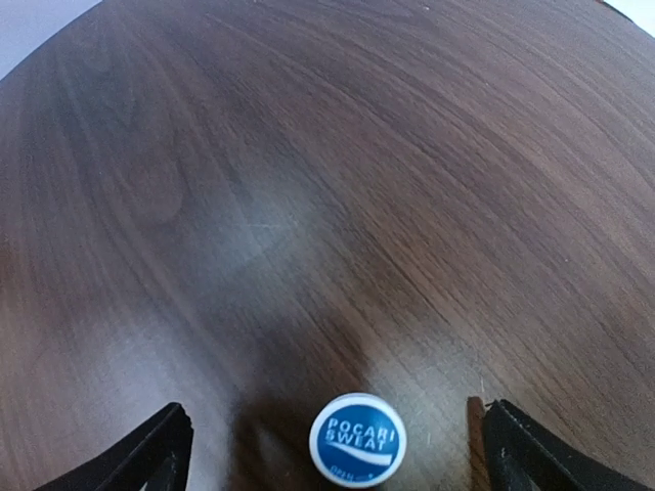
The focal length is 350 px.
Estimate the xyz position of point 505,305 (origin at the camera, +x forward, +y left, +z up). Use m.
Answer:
(0.118, -0.064, -0.023)

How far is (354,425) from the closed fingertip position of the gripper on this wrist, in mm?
9

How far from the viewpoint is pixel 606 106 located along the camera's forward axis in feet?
0.514

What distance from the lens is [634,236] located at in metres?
0.122

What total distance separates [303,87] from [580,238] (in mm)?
158

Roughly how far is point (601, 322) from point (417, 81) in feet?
0.489

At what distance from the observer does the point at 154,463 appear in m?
0.069

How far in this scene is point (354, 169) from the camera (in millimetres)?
149

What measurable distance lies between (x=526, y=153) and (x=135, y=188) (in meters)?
0.196

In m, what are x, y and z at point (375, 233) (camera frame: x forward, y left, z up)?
(0.135, -0.017, 0.004)

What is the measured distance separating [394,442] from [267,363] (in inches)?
2.03

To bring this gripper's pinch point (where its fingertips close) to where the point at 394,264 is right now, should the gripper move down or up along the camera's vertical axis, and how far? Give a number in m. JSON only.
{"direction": "up", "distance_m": 0.047}

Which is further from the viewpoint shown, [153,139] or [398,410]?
[153,139]

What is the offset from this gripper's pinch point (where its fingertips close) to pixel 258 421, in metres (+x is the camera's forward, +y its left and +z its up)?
(0.016, 0.027, -0.008)

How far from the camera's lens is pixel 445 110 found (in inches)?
6.30

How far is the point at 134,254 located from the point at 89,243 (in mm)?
34

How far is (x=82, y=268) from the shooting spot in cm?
14.2

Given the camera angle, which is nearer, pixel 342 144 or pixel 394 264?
pixel 394 264

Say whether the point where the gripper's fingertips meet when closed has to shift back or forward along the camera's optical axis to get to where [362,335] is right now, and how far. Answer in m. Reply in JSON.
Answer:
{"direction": "forward", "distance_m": 0.027}

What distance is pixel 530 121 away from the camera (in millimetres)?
154

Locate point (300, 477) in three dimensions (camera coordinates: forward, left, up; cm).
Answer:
(9.9, 1.1, -7.9)

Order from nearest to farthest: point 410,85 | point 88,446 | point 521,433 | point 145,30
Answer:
1. point 521,433
2. point 88,446
3. point 410,85
4. point 145,30

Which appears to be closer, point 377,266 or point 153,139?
point 377,266

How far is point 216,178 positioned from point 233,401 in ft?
0.323

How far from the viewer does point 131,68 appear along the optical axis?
213 millimetres

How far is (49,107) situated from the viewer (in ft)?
0.701

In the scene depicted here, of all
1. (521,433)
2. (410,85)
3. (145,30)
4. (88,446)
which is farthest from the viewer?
(145,30)
